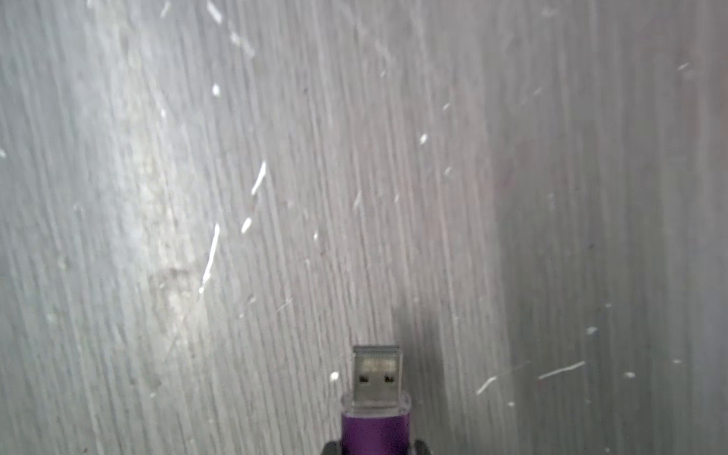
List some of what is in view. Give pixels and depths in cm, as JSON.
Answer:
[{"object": "purple usb drive", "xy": [376, 430], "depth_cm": 8.3}]

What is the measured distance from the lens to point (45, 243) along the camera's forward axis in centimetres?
10.5

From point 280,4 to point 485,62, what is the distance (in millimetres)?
60

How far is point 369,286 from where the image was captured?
0.109m

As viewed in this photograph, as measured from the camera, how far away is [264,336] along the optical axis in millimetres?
108

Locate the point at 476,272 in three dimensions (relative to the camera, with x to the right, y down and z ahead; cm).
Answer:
(3.5, 1.3, 11.0)

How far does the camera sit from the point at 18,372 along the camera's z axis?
0.349 ft

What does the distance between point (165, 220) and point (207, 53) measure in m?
0.045

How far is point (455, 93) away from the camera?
0.354 ft

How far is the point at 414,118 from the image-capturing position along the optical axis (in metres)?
0.108

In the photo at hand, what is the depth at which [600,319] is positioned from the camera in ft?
0.369

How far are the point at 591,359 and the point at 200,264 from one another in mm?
128

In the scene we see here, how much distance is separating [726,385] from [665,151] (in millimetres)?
80

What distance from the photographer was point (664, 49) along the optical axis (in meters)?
0.110

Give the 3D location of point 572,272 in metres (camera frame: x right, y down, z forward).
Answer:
(0.067, 0.014, 0.111)
